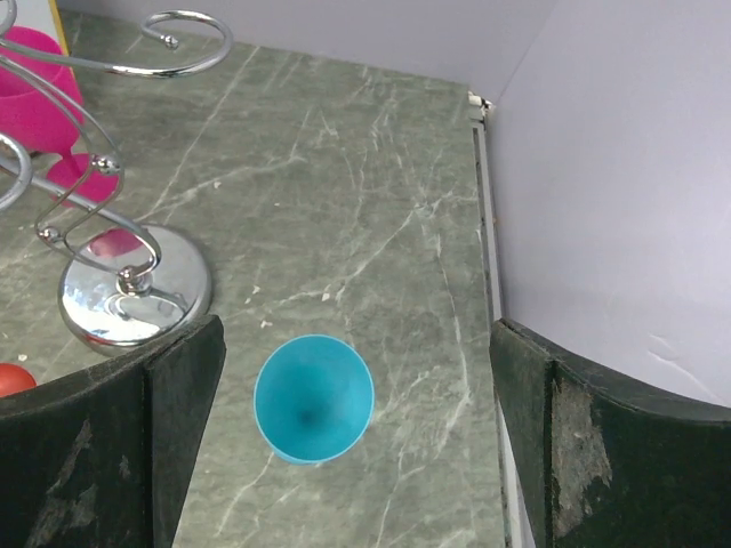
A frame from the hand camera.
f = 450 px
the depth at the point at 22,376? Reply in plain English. Approximately 41.6 centimeters.
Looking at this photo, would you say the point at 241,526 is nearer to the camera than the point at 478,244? yep
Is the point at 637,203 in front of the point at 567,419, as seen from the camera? nope
